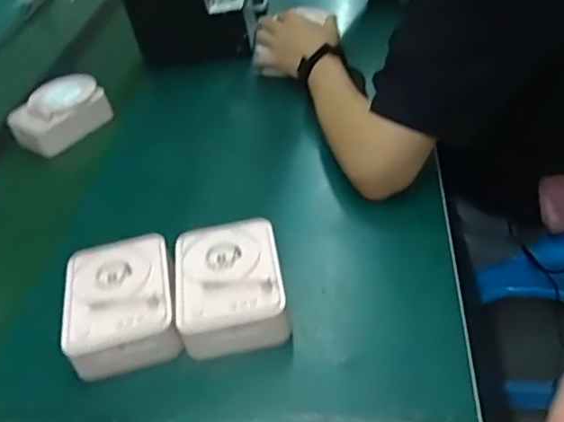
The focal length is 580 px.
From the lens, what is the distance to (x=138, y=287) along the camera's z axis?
0.525m

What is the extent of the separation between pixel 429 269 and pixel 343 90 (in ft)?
0.825

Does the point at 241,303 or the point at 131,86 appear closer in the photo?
the point at 241,303

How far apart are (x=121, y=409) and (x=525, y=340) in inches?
35.04

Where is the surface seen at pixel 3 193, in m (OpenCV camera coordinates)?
(-0.400, -0.024, 0.840)

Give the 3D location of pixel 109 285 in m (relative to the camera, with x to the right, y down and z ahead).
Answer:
(-0.162, 0.071, 0.542)

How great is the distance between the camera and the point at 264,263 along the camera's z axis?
527 millimetres

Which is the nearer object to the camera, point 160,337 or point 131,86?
point 160,337

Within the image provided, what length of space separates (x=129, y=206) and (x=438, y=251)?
0.474m

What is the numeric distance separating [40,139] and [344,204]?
1.508 feet

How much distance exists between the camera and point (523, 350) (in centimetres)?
111.5

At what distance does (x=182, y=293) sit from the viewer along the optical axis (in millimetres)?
516

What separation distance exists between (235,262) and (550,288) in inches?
24.34

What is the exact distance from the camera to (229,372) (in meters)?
0.498

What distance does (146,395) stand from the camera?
49.3 cm

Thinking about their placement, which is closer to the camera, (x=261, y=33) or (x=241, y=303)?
(x=241, y=303)

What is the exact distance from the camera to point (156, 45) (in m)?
0.923

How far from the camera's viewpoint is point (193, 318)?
1.607ft

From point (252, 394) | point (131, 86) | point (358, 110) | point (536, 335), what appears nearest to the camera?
point (252, 394)

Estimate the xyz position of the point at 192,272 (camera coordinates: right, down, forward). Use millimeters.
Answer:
(-83, 57, 531)

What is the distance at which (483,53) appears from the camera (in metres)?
0.786

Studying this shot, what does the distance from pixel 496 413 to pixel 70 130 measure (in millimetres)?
931

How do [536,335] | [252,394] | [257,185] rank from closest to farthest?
[252,394] < [257,185] < [536,335]
